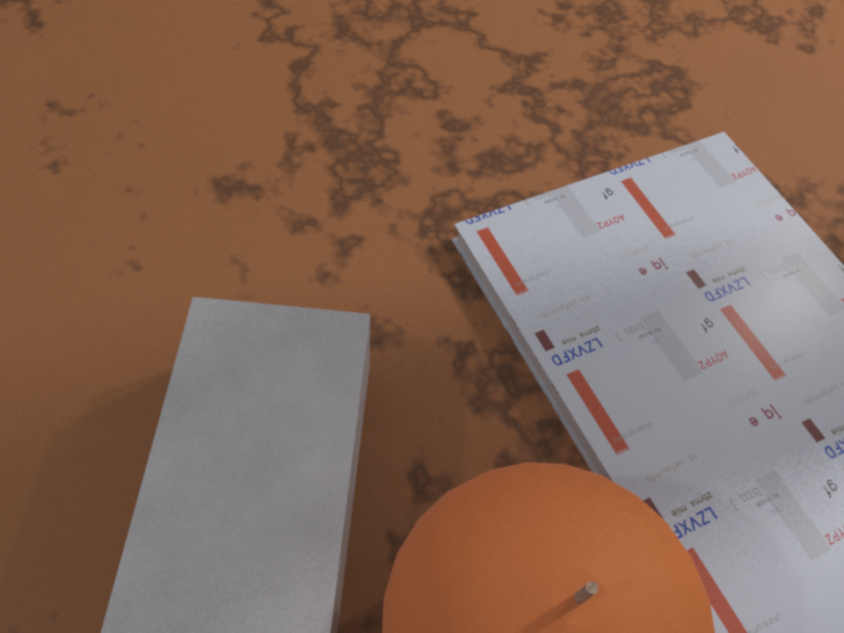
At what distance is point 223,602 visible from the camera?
0.194 metres

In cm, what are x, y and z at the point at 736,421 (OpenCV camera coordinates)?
(10.9, 3.6, 26.1)

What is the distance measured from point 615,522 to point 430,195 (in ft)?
0.584

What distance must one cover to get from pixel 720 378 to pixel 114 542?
211mm

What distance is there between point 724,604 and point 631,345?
9.0cm

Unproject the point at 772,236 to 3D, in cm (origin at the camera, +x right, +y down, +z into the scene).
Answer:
(14.2, -3.3, 30.5)

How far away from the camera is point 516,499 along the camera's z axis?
0.180m

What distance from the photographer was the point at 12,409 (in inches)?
10.10

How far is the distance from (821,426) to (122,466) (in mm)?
238

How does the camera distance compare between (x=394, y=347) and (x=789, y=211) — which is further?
(x=789, y=211)

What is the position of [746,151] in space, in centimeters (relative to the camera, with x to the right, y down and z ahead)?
(14.8, -7.5, 34.4)

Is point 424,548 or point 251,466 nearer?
point 424,548

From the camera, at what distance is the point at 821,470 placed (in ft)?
0.832

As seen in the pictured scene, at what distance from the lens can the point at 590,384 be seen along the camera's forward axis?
265 millimetres

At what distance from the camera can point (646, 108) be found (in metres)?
0.354

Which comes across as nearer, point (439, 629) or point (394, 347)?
point (439, 629)

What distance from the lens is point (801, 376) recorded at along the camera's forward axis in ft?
0.893

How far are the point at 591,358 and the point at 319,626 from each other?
0.133m

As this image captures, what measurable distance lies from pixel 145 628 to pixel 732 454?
18.8 cm

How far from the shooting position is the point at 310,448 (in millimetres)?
217

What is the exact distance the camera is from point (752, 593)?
0.758ft

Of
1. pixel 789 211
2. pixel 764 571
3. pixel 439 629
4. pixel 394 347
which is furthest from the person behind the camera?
pixel 789 211

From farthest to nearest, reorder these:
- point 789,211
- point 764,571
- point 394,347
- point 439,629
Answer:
point 789,211 > point 394,347 > point 764,571 > point 439,629
